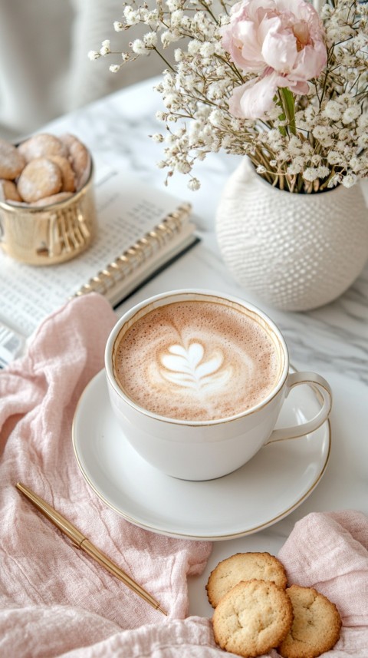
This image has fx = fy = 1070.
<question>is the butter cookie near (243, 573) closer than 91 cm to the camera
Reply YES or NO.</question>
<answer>YES</answer>
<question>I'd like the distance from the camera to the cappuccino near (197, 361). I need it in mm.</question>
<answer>630 mm from the camera.</answer>
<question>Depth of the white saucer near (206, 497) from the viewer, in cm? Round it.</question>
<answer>The white saucer near (206, 497) sits about 62 cm away.</answer>
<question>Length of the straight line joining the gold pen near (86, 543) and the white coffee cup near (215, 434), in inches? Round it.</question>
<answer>Best guess: 4 in.</answer>
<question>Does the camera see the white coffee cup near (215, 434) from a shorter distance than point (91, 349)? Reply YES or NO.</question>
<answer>YES</answer>
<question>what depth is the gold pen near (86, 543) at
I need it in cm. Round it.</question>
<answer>Its depth is about 60 cm.</answer>
